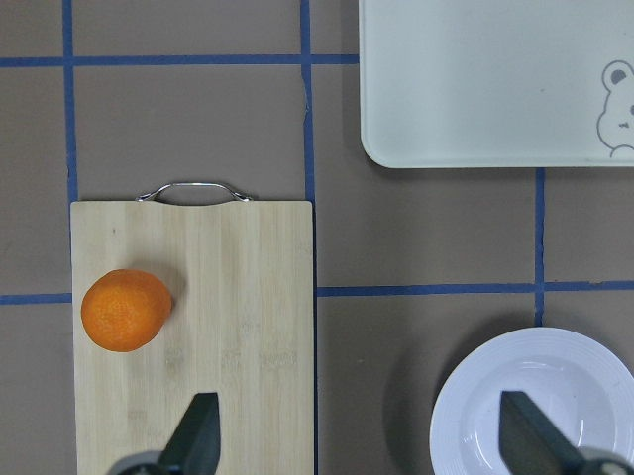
Operator: How far off are the gripper fingertips from the orange? (Unit: cm) Roughly is fine. Answer in JSON.
Robot: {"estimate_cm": 30}
Operator: What's the sideways correction so the jaws line up with the white round plate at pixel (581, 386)? (Unit: cm) Roughly is fine. Answer in JSON. Use signs: + is right.
Robot: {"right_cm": 26}
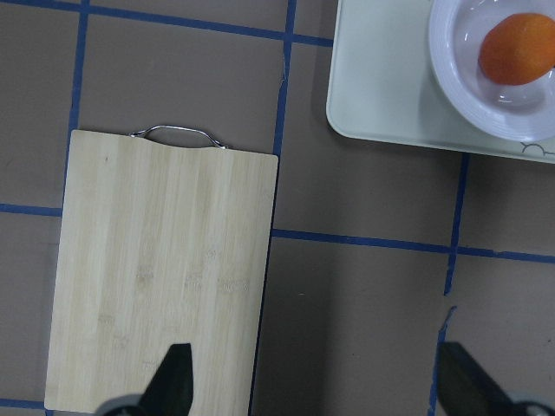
Operator: How far off are the gripper fingertips from the orange? (Unit: cm) Roughly is fine. Answer in JSON.
Robot: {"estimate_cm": 43}
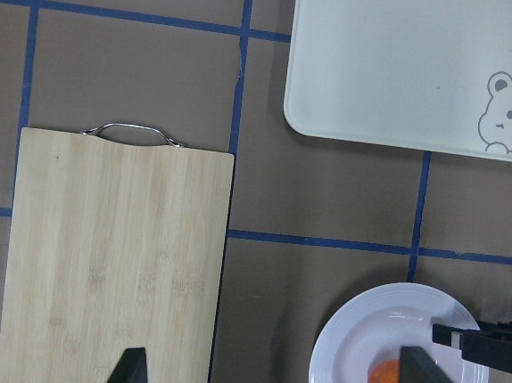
Operator: How far off are the gripper fingertips from the orange? (Unit: cm) Roughly is fine. Answer in JSON.
Robot: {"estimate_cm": 38}
